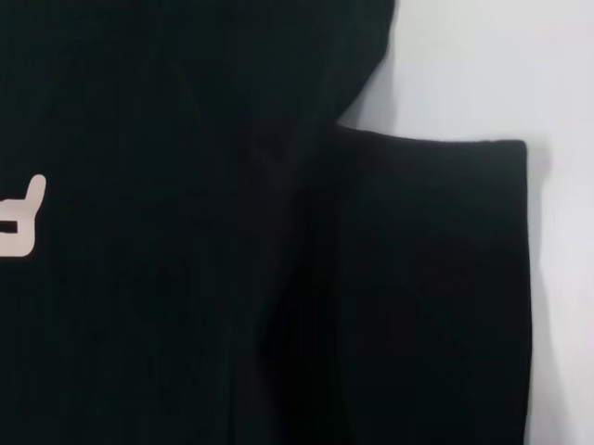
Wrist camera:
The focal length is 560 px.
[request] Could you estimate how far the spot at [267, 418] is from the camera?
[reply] 22.7 cm
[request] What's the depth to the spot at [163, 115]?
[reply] 29.4 cm
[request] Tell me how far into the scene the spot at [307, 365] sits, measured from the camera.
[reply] 22.9 cm
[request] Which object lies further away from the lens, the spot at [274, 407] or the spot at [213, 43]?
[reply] The spot at [213, 43]
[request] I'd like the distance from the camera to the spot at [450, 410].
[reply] 20.5 cm
